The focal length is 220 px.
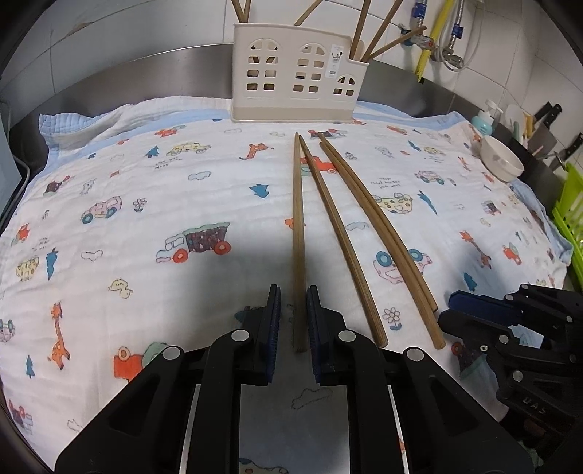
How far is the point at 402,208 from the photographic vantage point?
0.645ft

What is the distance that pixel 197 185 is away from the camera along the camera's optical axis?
18.1 cm

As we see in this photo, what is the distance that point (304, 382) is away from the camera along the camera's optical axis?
9.8 cm

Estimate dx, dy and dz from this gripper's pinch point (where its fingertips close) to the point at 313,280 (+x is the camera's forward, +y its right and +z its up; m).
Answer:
(0.008, 0.013, 0.007)

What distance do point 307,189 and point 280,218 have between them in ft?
0.144

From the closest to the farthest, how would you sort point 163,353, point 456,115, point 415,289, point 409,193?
point 163,353, point 415,289, point 409,193, point 456,115

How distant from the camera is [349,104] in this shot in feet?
0.982

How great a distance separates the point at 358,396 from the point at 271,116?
316 mm

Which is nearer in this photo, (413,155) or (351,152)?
(351,152)

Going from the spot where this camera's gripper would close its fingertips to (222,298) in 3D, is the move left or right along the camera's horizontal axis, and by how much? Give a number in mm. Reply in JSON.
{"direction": "left", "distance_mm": 41}

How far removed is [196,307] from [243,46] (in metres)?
0.277

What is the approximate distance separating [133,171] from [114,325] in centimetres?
16.5

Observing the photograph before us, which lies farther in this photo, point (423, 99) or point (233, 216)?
point (423, 99)

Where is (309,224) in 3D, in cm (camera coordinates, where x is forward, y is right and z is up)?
(16.8, 1.2, 0.8)

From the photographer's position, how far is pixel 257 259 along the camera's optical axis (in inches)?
5.61

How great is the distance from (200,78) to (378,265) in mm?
357

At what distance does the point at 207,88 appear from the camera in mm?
284

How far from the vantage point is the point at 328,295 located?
0.437 ft

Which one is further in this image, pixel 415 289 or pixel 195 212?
pixel 195 212

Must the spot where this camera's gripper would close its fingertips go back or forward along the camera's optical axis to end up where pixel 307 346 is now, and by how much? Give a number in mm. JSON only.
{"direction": "back", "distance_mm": 19}

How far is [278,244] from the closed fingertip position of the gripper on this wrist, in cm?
3.8

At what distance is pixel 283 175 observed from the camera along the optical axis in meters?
0.203

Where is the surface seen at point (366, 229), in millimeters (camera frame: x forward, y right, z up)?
(172, 57, 5)

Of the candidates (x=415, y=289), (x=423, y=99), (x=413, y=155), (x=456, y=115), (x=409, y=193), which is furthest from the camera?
(x=423, y=99)

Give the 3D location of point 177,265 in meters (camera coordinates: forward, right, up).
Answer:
(0.130, -0.075, -0.019)

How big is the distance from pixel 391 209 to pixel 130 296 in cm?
22.0

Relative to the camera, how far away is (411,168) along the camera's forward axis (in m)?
0.257
